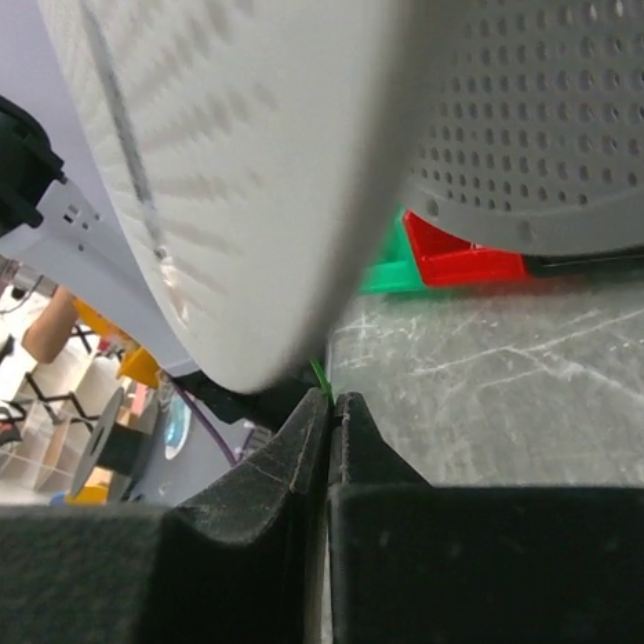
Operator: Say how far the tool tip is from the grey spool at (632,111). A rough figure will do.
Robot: 9 cm.
